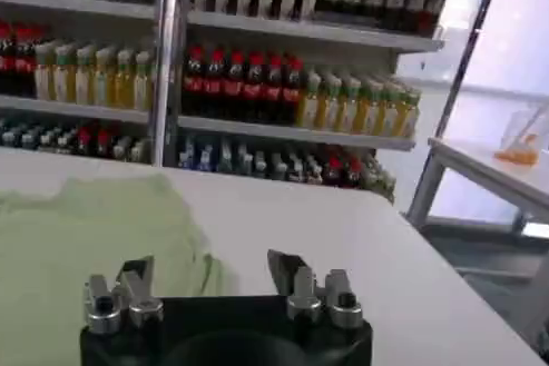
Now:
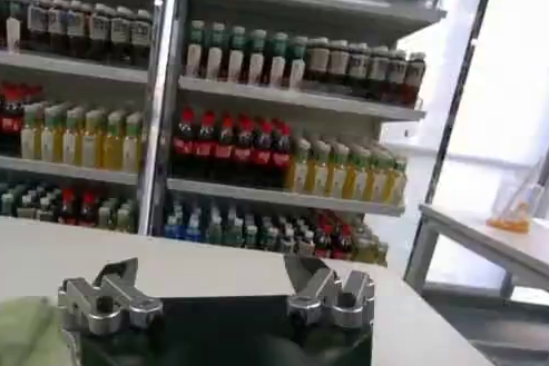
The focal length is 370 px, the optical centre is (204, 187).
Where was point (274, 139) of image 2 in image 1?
[284, 74]
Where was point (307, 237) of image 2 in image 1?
[316, 172]
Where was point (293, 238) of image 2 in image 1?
[302, 173]
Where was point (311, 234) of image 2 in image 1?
[319, 169]
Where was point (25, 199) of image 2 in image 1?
[43, 139]
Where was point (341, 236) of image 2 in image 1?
[350, 171]
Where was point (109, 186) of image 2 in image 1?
[122, 125]
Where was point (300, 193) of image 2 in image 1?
[310, 128]
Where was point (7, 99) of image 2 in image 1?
[18, 40]
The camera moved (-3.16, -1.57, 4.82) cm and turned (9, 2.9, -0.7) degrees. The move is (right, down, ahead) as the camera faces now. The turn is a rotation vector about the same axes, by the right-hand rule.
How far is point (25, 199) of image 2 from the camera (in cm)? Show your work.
Same point in image 1: (43, 139)
Lens distortion: small
With the camera's turn undone = (43, 139) rotated by (-9, -2.9, 0.7) degrees = (22, 195)
Shift in y = 195 − 199 = -4 px, too small to triangulate
Estimated depth ≈ 135.8 cm
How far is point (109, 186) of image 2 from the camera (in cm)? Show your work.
Same point in image 1: (122, 125)
Lens distortion: small
With the camera's turn undone = (122, 125) rotated by (-9, -2.9, 0.7) degrees = (104, 182)
Shift in x = 104 − 109 = -5 px, too small to triangulate
Estimated depth ≈ 154.5 cm
